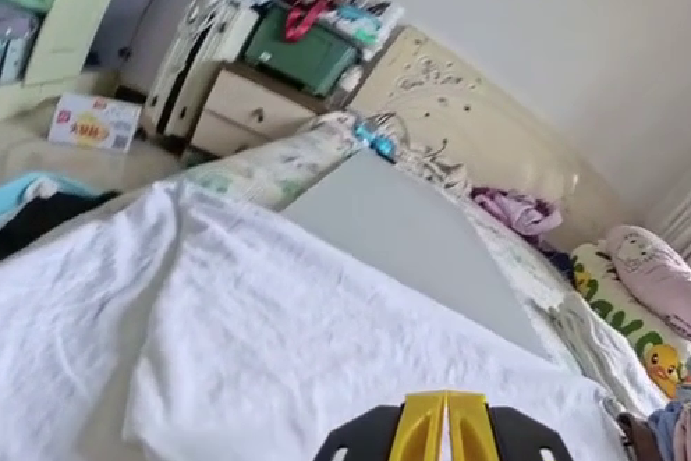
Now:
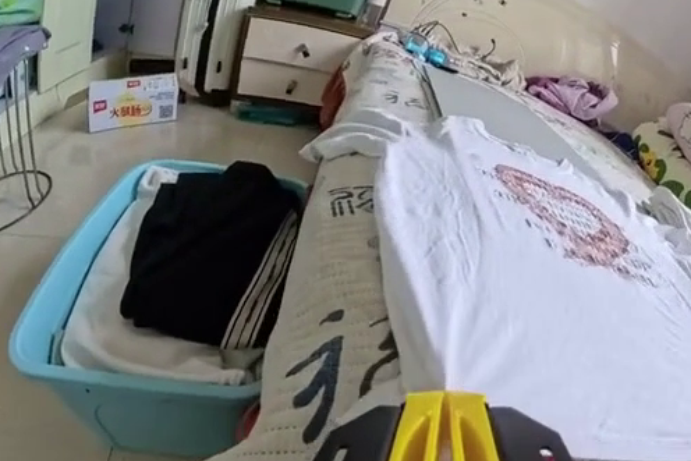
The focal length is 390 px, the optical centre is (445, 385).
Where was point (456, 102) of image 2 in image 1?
[360, 176]
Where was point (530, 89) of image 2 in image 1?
[474, 197]
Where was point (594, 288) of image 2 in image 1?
[356, 363]
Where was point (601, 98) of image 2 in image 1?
[545, 215]
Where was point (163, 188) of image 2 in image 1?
[36, 199]
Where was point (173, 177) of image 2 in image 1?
[51, 192]
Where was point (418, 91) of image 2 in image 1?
[328, 160]
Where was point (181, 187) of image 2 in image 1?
[49, 202]
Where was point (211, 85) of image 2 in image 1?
[171, 130]
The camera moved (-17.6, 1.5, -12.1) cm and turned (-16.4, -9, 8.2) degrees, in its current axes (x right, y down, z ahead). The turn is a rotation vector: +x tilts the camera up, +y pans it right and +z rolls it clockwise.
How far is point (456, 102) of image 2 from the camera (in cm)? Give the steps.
Same point in image 1: (360, 176)
Lens distortion: too large to triangulate
Estimated depth ≈ 75.8 cm
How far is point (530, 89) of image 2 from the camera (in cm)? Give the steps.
Same point in image 1: (474, 197)
Lens distortion: too large to triangulate
Estimated depth ≈ 152.9 cm
